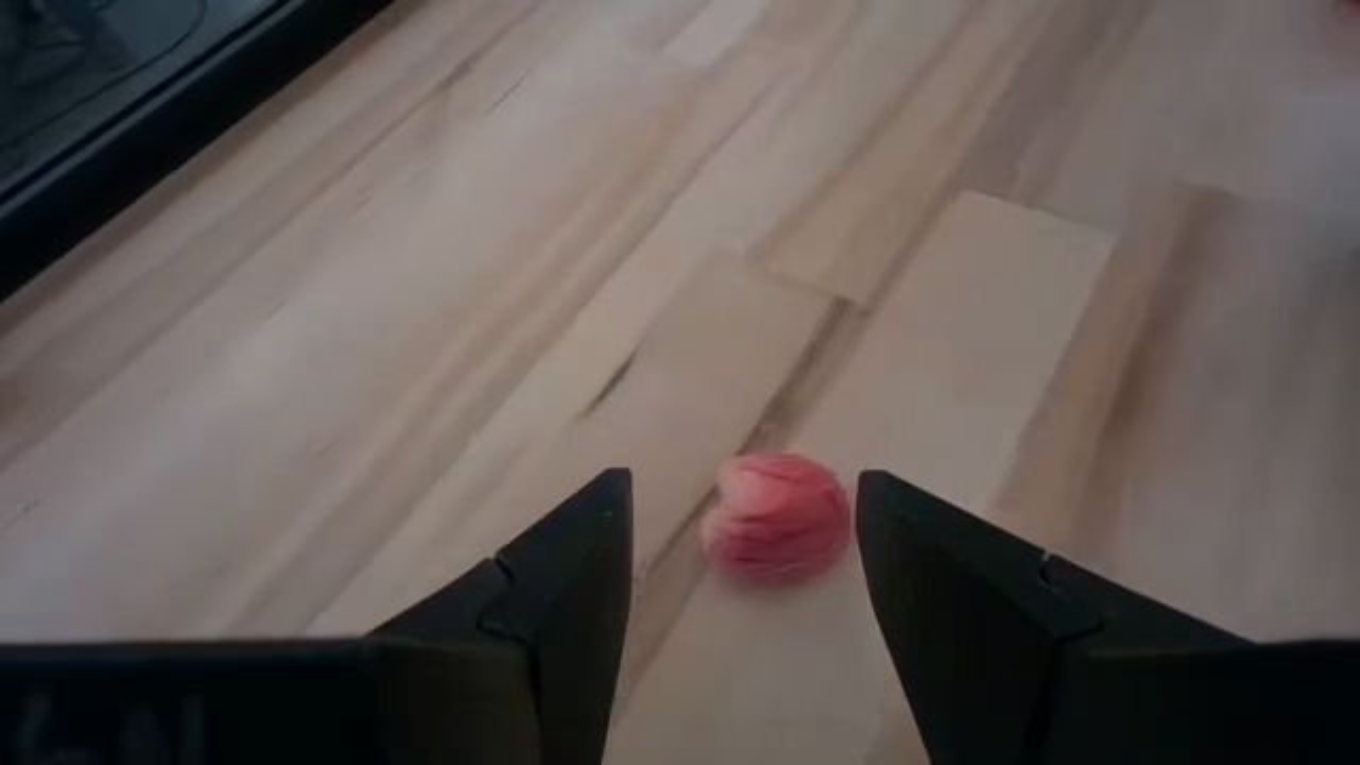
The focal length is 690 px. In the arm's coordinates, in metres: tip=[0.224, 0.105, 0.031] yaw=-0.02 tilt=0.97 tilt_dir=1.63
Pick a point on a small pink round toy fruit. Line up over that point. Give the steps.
Small pink round toy fruit: pixel (774, 521)
Going straight down, the gripper lands at: (758, 587)
Error right in the picture ~ 0.004 m
Error up in the picture ~ 0.009 m
Picture right, in the arm's axes = (cos(yaw), sin(yaw)) = (cos(-0.02), sin(-0.02)) = (1.000, -0.020)
Picture up, in the arm's axes = (-sin(yaw), cos(yaw)) = (0.020, 1.000)
Move = error right * picture right + error up * picture up = 0.004 * (1.000, -0.020) + 0.009 * (0.020, 1.000) = (0.004, 0.009) m
Target = tip + move = (0.224, 0.105) + (0.004, 0.009) = (0.228, 0.114) m
Distance to move = sqrt(0.004**2 + 0.009**2) = 0.010 m
Lined up before the move (within 0.02 m)? 0.010 < 0.02, so yes
